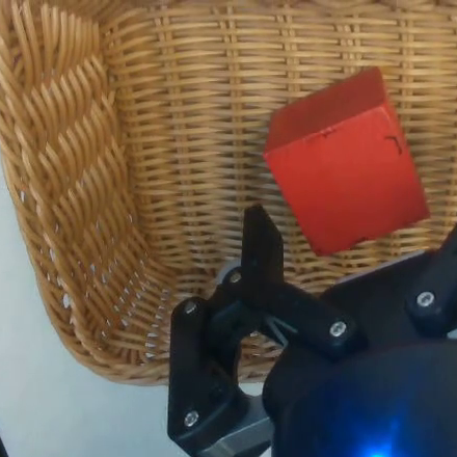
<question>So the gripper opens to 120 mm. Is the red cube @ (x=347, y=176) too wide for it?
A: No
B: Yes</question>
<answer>A</answer>
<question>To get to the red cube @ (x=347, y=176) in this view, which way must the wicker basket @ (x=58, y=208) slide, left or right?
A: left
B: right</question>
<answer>B</answer>
